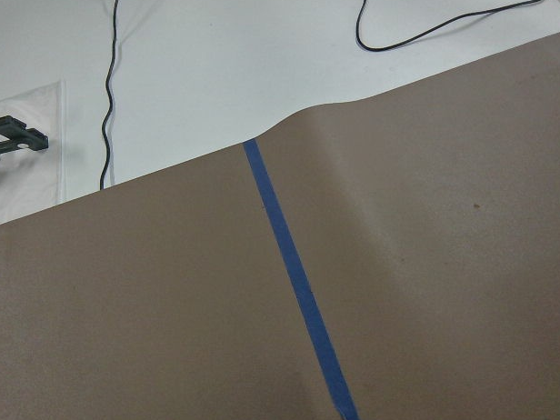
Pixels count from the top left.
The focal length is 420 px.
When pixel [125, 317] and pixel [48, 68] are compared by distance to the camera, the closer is pixel [125, 317].
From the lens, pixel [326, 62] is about 51.6 centimetres away.
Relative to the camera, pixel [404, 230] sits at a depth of 26.6 centimetres.
